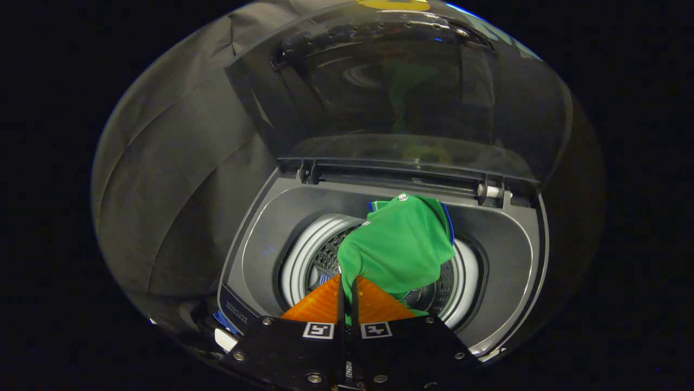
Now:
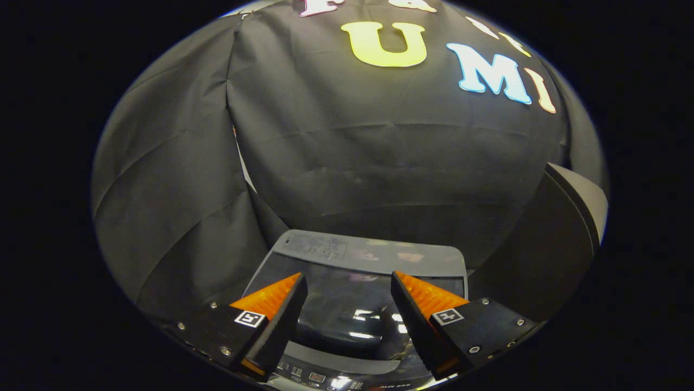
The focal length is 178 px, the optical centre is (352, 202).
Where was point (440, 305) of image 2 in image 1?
on the gripper
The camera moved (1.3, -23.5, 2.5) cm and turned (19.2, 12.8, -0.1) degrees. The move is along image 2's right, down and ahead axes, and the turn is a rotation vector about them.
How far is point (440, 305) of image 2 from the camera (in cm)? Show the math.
In image 1: it moves with the camera, so can't triangulate
Depth by eye ≈ 8.5 cm
